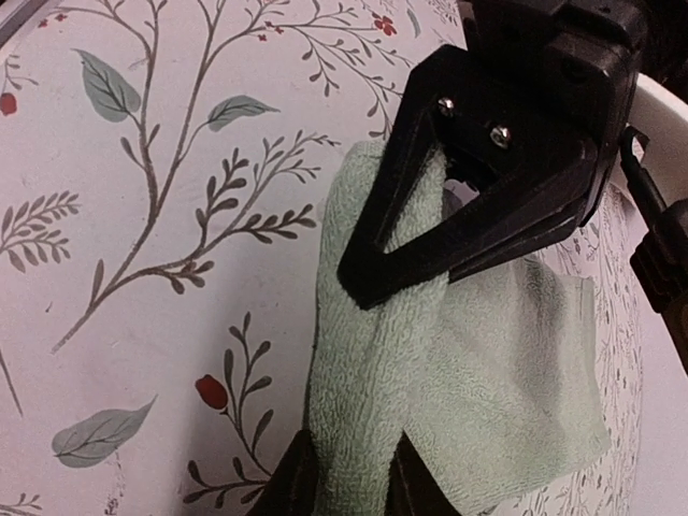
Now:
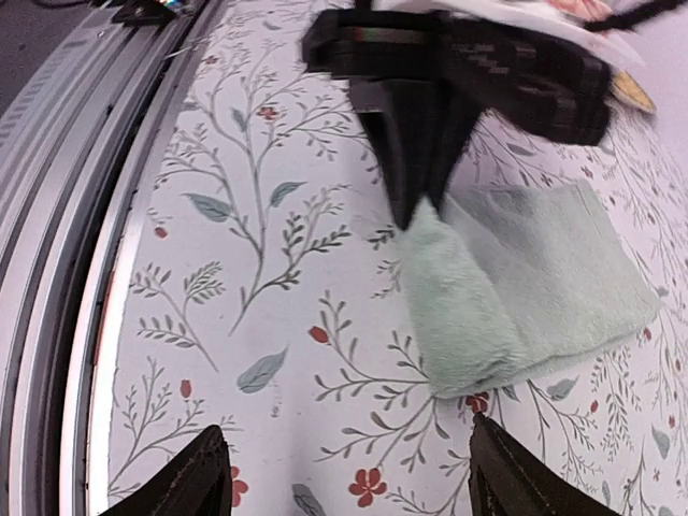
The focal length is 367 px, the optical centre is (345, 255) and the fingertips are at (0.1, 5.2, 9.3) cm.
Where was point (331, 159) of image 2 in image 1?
[327, 93]
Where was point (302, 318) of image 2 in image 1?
[191, 355]
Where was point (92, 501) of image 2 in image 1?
out of view
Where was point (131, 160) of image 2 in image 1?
out of view
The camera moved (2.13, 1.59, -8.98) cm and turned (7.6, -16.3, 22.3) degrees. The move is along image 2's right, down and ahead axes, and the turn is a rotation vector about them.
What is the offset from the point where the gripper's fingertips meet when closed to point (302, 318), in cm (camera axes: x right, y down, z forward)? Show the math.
Same point in image 1: (191, 355)
Lens distortion: large, but it mostly cancels out here
Without the rotation = (191, 355) rotated by (-7.6, 16.3, -22.3) degrees = (353, 433)
Disparity in y = 433 - 318 = 115 px
Pixels from centre = 433 - 255 = 178 px
Depth = (focal length * move down - pixels from centre * move ahead) / disparity = (367 * 1.59 - 178 * (-8.98)) / 115 = (583.53 - (-1598.44)) / 115 = 2181.97 / 115 = 19.0 cm
Right of the camera = (x - centre x) * depth / focal length = (302 - 345) * 19.0 / 367 = -2.2 cm
Down from the camera = (y - centre y) * depth / focal length = (318 - 255) * 19.0 / 367 = 3.3 cm
From the fingertips = (right, down, depth) - fingertips = (-2.2, 3.3, 19.0) - (0.1, 5.2, 9.3) = (-2.3, -1.9, 9.7) cm
If I closed now, would that point be between the fingertips? no
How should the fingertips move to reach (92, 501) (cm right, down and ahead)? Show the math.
Same point in image 1: out of view, so can't triangulate
Depth: about 11.2 cm
Right of the camera: about -11.4 cm
Down from the camera: about 11.1 cm
From the fingertips = (right, down, depth) - fingertips = (-11.4, 11.1, 11.2) - (0.1, 5.2, 9.3) = (-11.5, 5.9, 1.9) cm
If I closed now, would that point be between the fingertips? no
